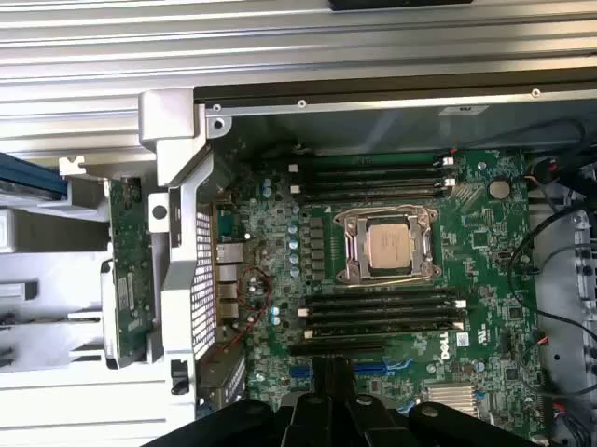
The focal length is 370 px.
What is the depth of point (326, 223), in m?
0.360
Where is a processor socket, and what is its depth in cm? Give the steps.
Position in the image: (388, 237)
Edges: (345, 247), (430, 243)
Apparent size = sqrt((430 - 345)**2 + (247 - 243)**2) = 85 px
Actual size ~ 8.2 cm
Depth = focal length * actual size / apparent size = 370 * 8.2 / 85 = 35.7 cm
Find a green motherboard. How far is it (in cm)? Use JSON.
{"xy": [289, 232], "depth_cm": 35.9}
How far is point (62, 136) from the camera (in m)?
0.388
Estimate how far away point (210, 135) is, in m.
0.215
